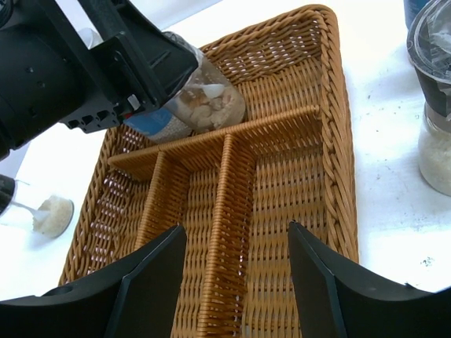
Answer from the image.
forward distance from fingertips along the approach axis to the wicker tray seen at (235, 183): 10.2 cm
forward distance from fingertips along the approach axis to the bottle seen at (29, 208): 17.2 cm
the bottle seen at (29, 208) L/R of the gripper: left
